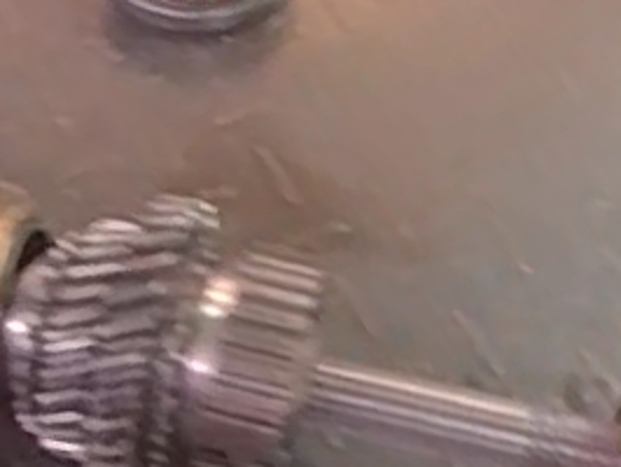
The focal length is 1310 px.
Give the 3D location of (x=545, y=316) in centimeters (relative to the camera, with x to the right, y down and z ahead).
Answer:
(7.4, 2.6, 41.4)

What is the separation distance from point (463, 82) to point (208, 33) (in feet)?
0.307

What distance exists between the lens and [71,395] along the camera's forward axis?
33.1 centimetres

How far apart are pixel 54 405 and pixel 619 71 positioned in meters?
0.248

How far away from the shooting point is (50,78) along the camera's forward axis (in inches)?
18.09

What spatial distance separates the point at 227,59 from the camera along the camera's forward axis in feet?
1.532

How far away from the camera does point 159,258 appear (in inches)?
12.79

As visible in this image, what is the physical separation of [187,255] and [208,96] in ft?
0.447

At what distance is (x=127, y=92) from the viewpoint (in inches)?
18.11

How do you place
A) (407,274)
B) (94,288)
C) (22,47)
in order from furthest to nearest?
(22,47) > (407,274) > (94,288)

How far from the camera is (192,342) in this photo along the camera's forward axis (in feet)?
1.079

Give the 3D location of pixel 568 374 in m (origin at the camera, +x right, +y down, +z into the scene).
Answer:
(0.078, 0.043, 0.399)

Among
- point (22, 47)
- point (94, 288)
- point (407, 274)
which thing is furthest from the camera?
point (22, 47)

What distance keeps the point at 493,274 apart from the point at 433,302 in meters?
0.024

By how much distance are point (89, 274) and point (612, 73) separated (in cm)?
22.7

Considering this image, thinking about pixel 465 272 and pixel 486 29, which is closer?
pixel 465 272

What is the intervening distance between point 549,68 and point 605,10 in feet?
0.121

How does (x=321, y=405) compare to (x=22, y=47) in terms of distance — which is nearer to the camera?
(x=321, y=405)

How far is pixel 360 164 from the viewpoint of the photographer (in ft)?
1.459

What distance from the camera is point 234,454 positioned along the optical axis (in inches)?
12.95

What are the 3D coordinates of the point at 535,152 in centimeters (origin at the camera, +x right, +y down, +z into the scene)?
(7.8, -2.8, 45.1)

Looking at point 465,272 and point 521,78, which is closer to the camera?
point 465,272

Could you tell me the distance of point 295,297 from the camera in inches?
13.20
